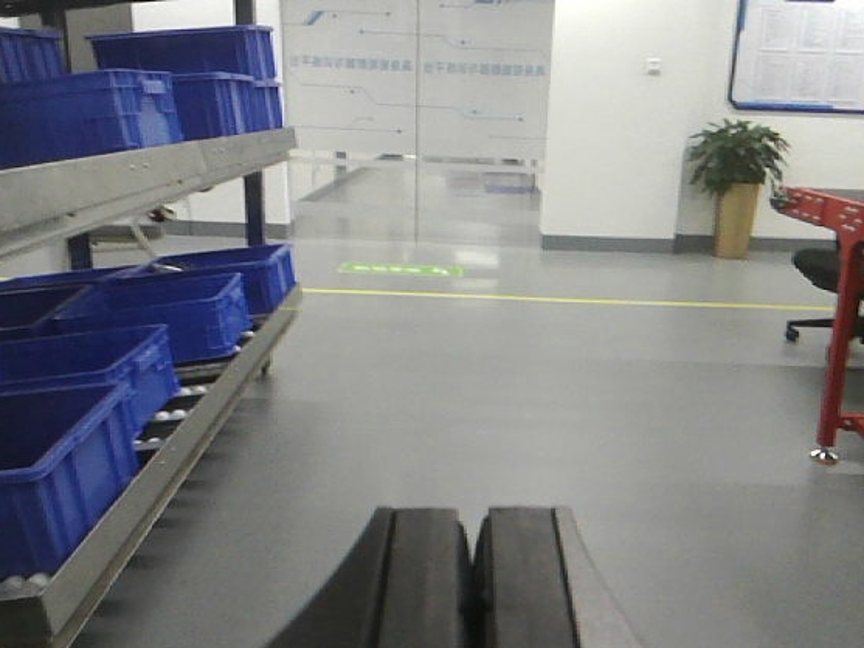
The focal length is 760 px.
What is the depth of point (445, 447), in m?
2.300
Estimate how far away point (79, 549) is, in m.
1.075
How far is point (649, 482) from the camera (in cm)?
212.1
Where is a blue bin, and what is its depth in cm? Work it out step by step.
Location: (202, 310)
Endpoints: (55, 318), (248, 318)
Size in pixels = 248 - 55 = 193 px
Physical size ≈ 49.2 cm
Distance from the camera = focal length * physical size / size in pixels = 760 * 49.2 / 193 = 193.7 cm
